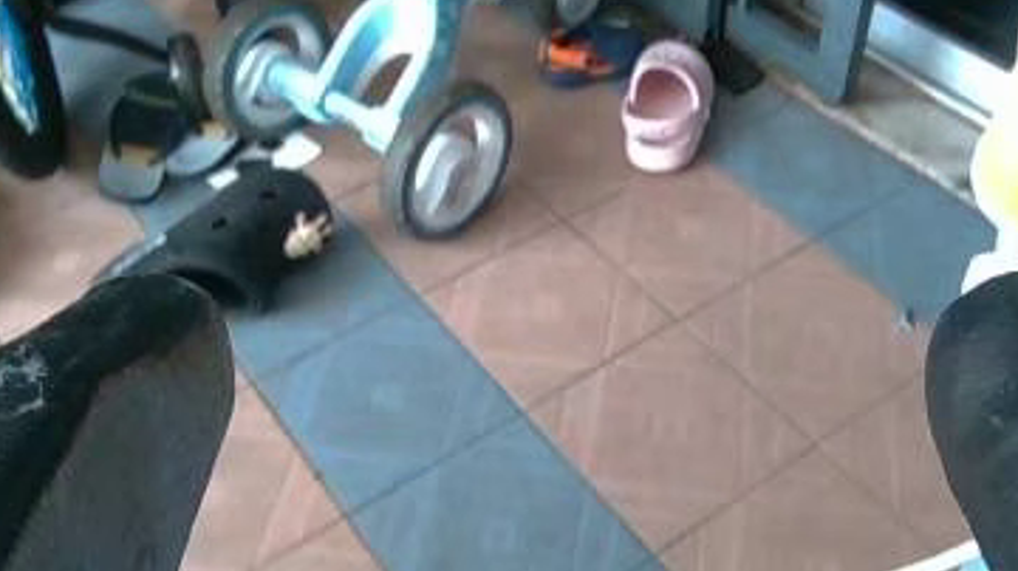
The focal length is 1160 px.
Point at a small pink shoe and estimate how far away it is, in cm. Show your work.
Location: (671, 80)
Opposite edges: (626, 97), (708, 118)
Size in the image = sqrt((708 - 626)**2 + (118 - 97)**2) = 85 px
Actual size ~ 10.0 cm
Distance from the camera = focal length * actual size / size in the image = 1160 * 10.0 / 85 = 136.5 cm
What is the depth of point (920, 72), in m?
1.379
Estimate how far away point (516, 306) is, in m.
1.194
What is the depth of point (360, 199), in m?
1.313
